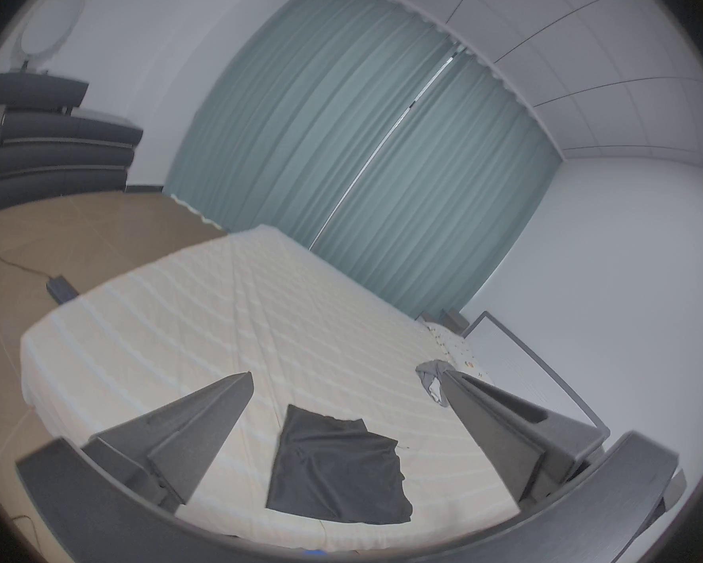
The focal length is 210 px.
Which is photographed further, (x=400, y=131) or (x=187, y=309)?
(x=400, y=131)

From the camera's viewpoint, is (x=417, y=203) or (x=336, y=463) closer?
(x=336, y=463)

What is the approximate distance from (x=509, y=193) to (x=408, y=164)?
1.125 m

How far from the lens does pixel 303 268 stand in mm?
1138

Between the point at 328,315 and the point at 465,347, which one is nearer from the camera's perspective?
the point at 328,315

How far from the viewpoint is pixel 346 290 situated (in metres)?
1.276

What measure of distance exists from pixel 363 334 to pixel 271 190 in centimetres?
139.4

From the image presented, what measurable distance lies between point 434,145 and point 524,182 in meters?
1.099

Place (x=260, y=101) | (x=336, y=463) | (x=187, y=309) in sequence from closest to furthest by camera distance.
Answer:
(x=336, y=463) < (x=187, y=309) < (x=260, y=101)

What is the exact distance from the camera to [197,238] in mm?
1376

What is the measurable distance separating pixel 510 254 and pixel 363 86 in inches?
83.74

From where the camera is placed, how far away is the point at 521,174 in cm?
158.7

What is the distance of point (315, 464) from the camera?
0.301 m

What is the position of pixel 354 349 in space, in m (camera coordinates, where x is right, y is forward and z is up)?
(0.012, 0.779, -0.262)

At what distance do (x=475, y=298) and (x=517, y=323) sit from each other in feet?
2.017

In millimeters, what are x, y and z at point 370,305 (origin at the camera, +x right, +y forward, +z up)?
(122, 1334, -156)

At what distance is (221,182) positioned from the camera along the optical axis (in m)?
1.509

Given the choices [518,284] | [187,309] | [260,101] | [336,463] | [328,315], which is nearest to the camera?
[336,463]

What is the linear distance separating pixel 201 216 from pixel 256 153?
0.812 m

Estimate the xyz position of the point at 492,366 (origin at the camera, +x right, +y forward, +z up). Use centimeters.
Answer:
(113.6, 140.3, -68.9)

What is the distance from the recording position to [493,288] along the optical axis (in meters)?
1.855

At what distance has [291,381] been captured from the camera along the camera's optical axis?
46.8cm

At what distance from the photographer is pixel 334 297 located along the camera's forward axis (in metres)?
1.073
